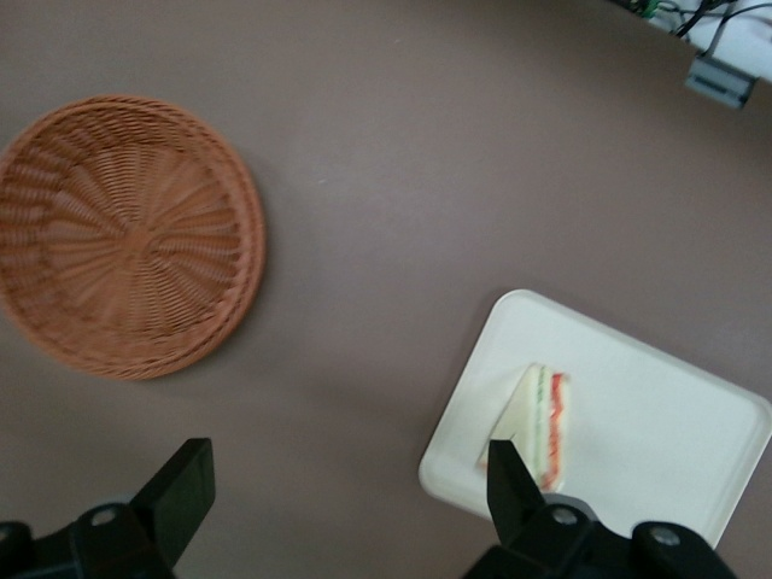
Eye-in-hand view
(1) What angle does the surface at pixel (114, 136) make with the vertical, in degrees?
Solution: 34 degrees.
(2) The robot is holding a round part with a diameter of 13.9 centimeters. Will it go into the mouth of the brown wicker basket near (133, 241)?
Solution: Yep.
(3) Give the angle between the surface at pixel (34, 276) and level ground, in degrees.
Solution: 53 degrees.
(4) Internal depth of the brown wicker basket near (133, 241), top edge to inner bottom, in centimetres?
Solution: 4.3 centimeters.
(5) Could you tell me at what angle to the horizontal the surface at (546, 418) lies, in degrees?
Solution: 50 degrees.
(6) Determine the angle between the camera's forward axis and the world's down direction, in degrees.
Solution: 3 degrees.
